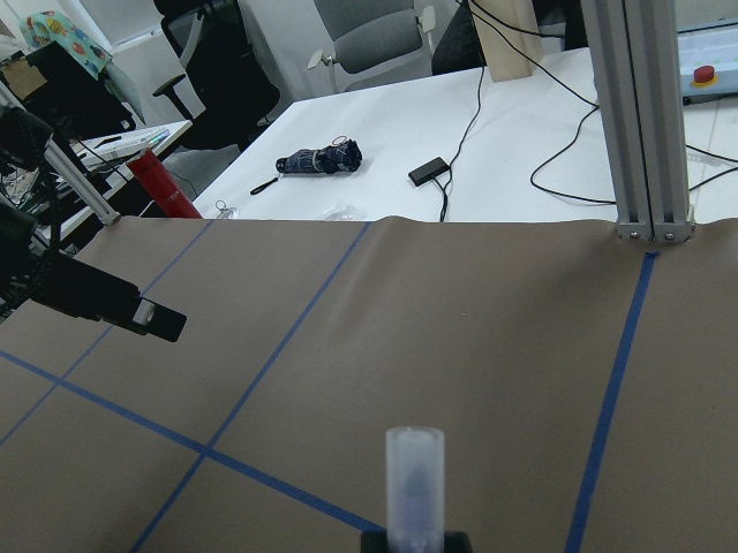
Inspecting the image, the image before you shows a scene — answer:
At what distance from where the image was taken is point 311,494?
0.510m

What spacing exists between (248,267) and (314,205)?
336mm

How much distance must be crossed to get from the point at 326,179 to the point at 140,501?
0.818 m

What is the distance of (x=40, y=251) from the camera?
0.389m

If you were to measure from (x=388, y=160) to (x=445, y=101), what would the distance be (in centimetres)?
23.6

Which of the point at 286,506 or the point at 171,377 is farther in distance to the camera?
the point at 171,377

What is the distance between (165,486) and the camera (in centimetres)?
59.5

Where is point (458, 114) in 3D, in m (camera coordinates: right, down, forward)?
(0.202, -0.363, 1.204)

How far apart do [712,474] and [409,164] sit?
85.3cm

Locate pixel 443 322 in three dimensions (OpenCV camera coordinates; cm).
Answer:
(8.4, 5.4, 60.4)

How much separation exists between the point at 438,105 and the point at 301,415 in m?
0.926

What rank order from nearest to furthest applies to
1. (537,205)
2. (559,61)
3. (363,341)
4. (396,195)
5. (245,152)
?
(363,341) < (537,205) < (396,195) < (559,61) < (245,152)

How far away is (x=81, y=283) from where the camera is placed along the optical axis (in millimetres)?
407

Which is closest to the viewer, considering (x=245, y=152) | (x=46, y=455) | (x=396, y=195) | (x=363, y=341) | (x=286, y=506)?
(x=286, y=506)

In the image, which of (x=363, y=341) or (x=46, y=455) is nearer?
(x=363, y=341)

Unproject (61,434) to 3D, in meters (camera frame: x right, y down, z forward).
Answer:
(-0.435, 0.227, 0.750)

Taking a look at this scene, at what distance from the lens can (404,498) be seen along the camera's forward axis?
0.135 meters

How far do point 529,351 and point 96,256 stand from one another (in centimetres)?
102.4

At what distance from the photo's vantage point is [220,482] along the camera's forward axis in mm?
567

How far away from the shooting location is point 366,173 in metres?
1.180

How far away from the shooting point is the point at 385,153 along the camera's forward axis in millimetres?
1211

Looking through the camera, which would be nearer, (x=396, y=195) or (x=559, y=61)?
(x=396, y=195)

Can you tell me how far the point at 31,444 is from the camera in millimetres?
761
